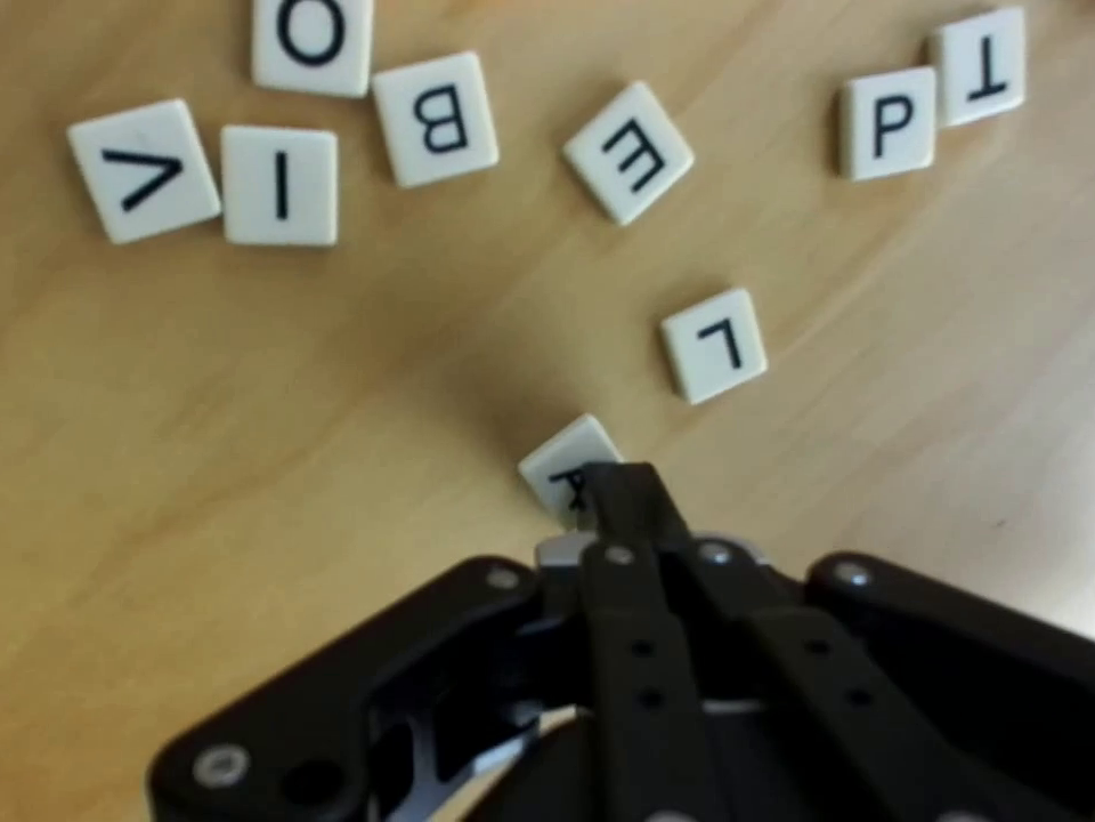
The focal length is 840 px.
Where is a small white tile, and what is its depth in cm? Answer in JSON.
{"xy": [135, 146], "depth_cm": 13.2}
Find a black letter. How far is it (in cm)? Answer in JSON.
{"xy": [302, 58], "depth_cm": 13.4}
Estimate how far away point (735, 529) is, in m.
0.188
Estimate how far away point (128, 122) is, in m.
0.131
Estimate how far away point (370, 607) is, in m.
0.172
